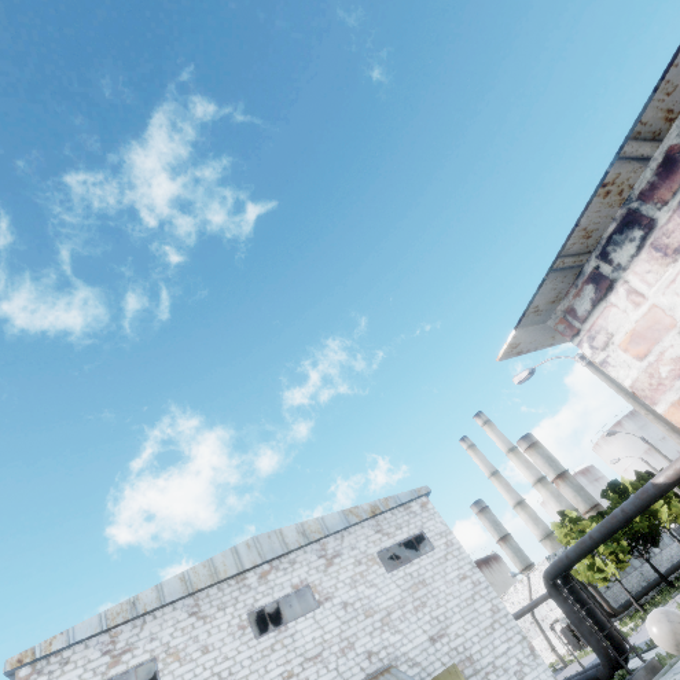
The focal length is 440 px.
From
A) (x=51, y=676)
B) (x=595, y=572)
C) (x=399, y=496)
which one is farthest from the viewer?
(x=595, y=572)

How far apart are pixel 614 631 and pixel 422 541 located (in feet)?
30.2

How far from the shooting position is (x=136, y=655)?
15371mm

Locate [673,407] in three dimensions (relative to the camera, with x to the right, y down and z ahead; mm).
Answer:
(1629, 338, 2207)

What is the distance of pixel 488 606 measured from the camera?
19.5m

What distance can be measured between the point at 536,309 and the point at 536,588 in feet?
188

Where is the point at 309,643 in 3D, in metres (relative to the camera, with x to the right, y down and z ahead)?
(-1.23, 12.13, 16.88)

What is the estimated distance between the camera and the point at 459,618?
1881 centimetres

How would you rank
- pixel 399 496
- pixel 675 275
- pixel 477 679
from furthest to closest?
pixel 399 496 → pixel 477 679 → pixel 675 275

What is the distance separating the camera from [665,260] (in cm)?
215

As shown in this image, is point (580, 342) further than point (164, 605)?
No

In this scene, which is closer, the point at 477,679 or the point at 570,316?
the point at 570,316

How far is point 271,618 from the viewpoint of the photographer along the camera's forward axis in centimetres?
2526

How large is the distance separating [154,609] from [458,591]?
13.1 metres

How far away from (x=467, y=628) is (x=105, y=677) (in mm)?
14383

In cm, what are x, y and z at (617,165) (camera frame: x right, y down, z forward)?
(122, -76, 204)

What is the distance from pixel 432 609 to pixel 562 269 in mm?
20724

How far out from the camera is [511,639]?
61.1 ft

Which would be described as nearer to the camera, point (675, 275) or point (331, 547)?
point (675, 275)

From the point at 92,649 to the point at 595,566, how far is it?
40.2 meters

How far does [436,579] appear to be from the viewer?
20.0m

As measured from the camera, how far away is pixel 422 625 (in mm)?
18273

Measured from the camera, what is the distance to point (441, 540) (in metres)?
21.5
